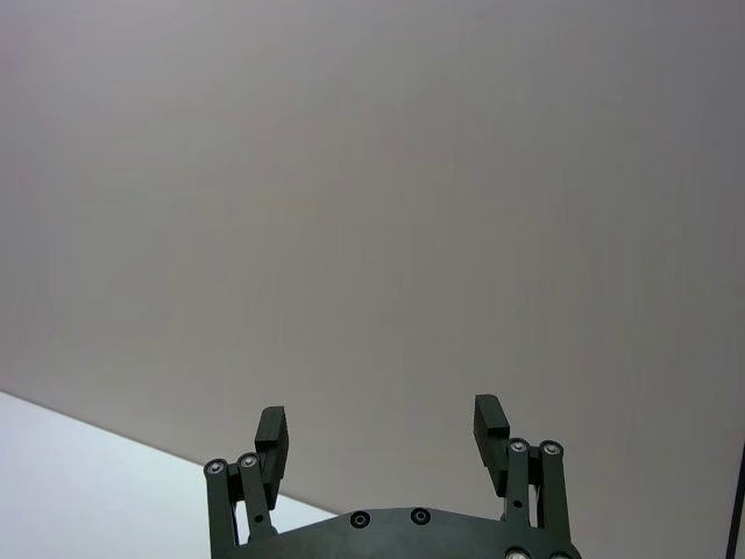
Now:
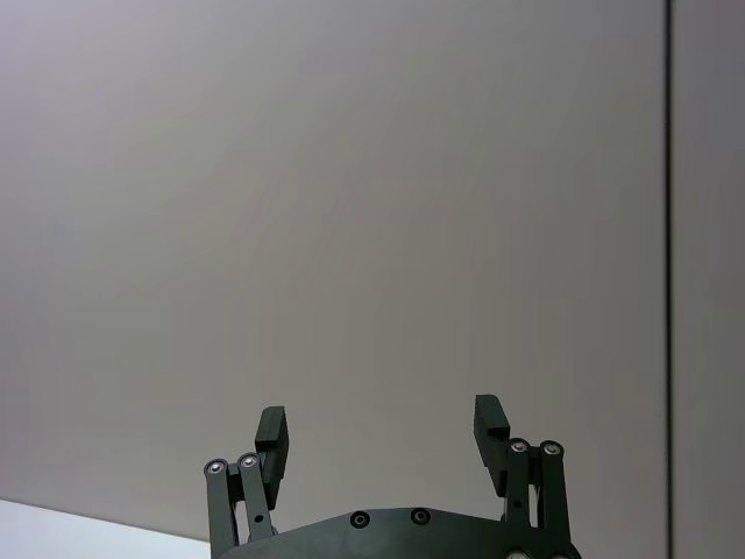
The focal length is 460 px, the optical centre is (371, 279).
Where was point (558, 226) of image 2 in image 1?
[620, 88]
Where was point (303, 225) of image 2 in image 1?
[334, 83]
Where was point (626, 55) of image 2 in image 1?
out of view
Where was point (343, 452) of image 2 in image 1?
[345, 340]
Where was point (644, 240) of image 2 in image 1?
[720, 106]
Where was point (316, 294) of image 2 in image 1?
[338, 162]
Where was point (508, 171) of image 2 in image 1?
[572, 21]
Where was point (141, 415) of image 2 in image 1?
[143, 291]
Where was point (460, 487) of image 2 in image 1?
[464, 385]
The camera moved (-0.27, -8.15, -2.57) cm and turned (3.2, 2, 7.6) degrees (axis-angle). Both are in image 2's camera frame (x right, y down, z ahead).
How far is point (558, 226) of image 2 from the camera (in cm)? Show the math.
Same point in image 1: (620, 88)
Lens distortion: small
Without the rotation = (620, 88) rotated by (-3.2, -2, -7.6) degrees = (570, 92)
Parallax in y = 92 - 226 = -134 px
Pixels from centre = 92 - 279 = -187 px
Depth = (focal length · move down - pixels from centre · move ahead) / parallax = (460 · (-8.15) - (-187) · (-2.57)) / (-134) = (-3749 - 480.59) / (-134) = -4229.59 / (-134) = 31.6 cm
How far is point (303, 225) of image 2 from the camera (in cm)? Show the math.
Same point in image 1: (334, 83)
Lens distortion: small
Without the rotation = (334, 83) rotated by (-3.2, -2, -7.6) degrees = (295, 119)
Parallax in y = 119 - 225 = -106 px
Pixels from centre = 119 - 279 = -160 px
Depth = (focal length · move down - pixels from centre · move ahead) / parallax = (460 · (-8.15) - (-160) · (-2.57)) / (-106) = (-3749 - 411.2) / (-106) = -4160.2 / (-106) = 39.2 cm
